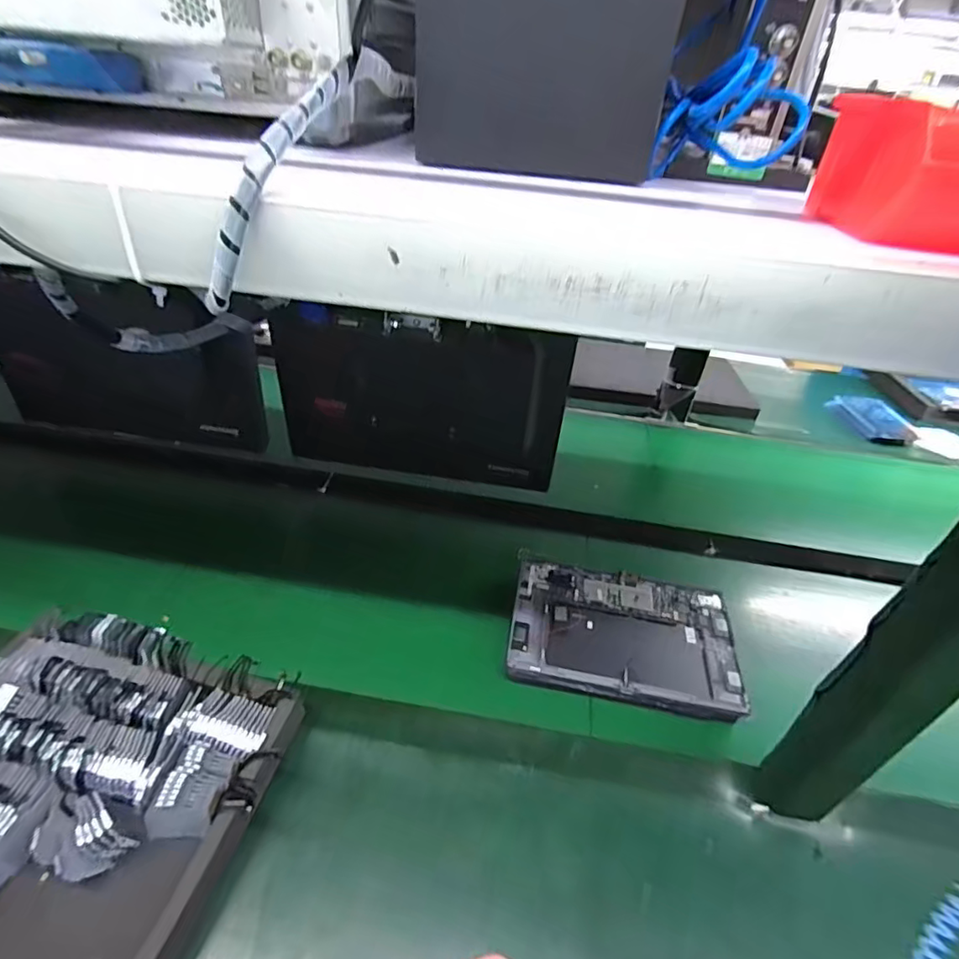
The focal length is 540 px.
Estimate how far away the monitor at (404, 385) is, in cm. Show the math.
Edge pixels: (275, 368), (566, 407)
Physical span ≈ 37.4 cm
Span in pixels = √((566 − 275)² + (407 − 368)²) = 294 px
Depth = focal length × physical span / span in pixels = 540 × 37.4 / 294 = 68.7 cm
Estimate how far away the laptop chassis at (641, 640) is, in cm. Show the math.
Edge pixels: (510, 624), (741, 673)
Physical span ≈ 27.3 cm
Span in pixels = √((741 − 510)² + (673 − 624)²) = 236 px
Depth = focal length × physical span / span in pixels = 540 × 27.3 / 236 = 62.5 cm
